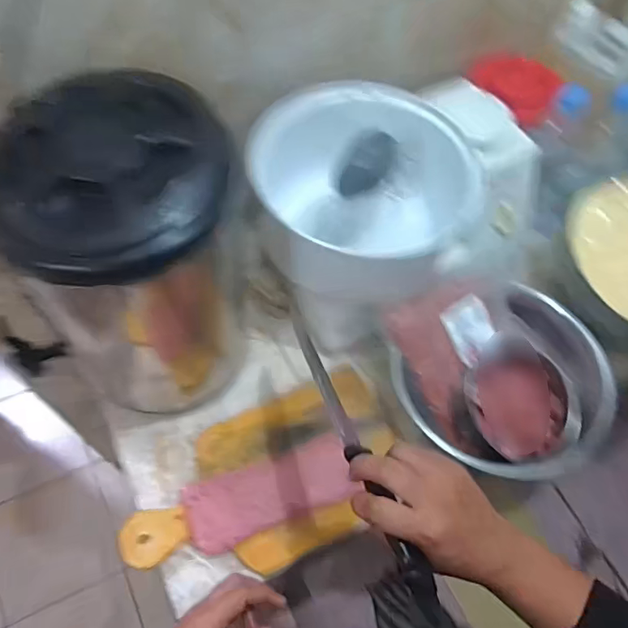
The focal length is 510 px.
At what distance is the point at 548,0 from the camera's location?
2.430ft

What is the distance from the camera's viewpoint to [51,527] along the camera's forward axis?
4.397ft

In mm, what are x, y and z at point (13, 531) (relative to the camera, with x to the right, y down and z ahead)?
(-827, 597, 1333)

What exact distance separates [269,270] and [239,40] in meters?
0.275

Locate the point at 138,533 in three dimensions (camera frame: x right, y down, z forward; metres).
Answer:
(-0.205, 0.255, 0.571)

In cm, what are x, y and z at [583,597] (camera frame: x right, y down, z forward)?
(19.3, 20.6, 37.4)

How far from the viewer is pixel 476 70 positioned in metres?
0.752

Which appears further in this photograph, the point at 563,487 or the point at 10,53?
the point at 563,487

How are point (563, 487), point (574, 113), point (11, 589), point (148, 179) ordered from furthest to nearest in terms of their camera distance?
point (563, 487), point (11, 589), point (574, 113), point (148, 179)

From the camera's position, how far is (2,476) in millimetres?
1388

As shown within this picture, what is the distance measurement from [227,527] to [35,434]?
45.09 inches

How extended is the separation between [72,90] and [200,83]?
7.51 inches

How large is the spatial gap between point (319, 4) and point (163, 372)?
44.8 cm

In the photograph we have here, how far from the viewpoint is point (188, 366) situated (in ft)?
1.990

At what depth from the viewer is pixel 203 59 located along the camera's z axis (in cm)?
56.5

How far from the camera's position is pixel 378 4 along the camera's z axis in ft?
2.030

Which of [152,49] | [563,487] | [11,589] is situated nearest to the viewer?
[152,49]

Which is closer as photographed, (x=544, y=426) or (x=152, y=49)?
(x=152, y=49)

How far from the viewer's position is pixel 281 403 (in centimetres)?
64.2

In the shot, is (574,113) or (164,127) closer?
(164,127)

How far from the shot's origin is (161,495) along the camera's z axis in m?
0.606

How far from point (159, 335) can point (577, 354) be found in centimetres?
52.4

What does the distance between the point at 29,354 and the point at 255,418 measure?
275 mm
